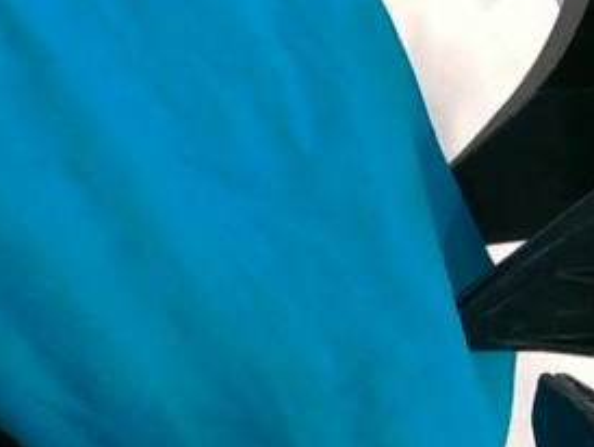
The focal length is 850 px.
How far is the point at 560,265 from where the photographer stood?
9.14 inches

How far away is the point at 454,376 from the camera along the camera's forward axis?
207 millimetres

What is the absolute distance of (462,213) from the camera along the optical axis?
0.267 meters

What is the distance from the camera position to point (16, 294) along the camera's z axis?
119mm

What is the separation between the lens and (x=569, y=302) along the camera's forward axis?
236 millimetres

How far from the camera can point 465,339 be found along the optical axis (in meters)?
0.215

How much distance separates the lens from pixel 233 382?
5.73 inches

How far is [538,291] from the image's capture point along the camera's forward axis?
0.235 m
